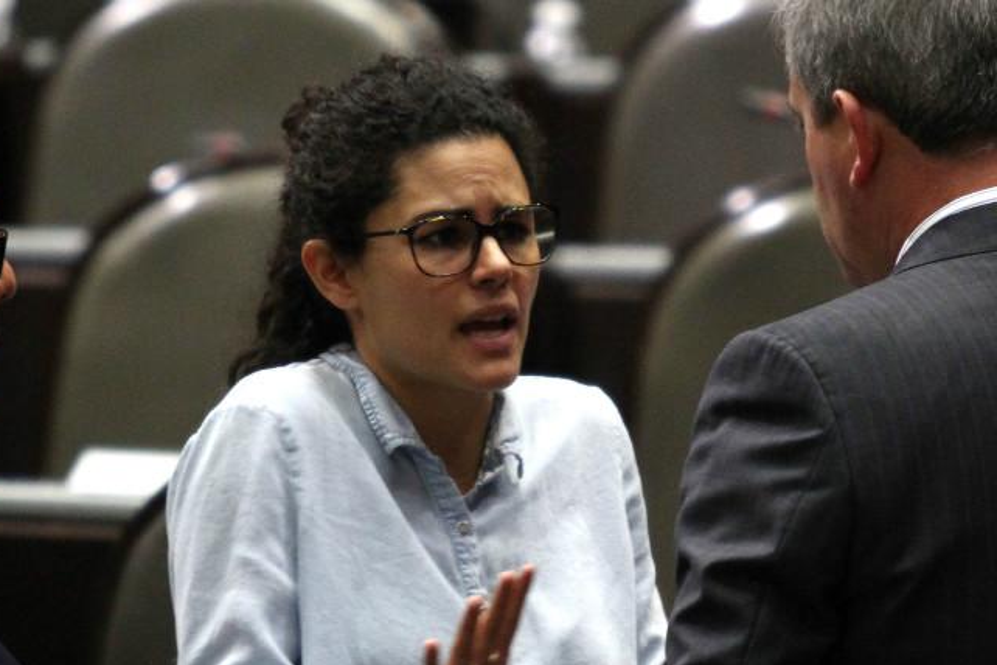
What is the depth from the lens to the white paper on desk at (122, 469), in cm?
1019.9
